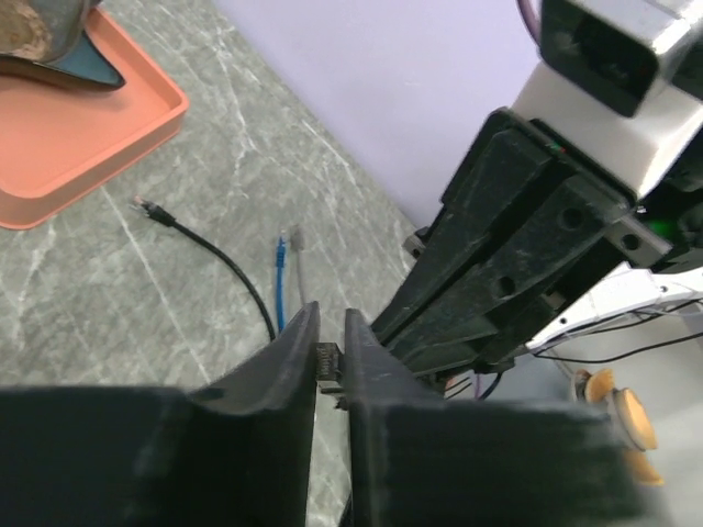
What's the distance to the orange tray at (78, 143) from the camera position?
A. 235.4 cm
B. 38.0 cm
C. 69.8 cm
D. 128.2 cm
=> B.
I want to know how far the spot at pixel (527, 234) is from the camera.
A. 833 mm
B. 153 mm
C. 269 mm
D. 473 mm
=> B.
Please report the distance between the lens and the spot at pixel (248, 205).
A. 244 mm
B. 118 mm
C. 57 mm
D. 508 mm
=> D.
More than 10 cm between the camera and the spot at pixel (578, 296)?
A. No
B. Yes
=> B.
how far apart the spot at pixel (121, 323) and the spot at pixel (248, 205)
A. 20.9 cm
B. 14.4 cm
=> A.
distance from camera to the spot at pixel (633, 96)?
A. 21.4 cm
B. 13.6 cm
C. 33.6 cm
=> B.
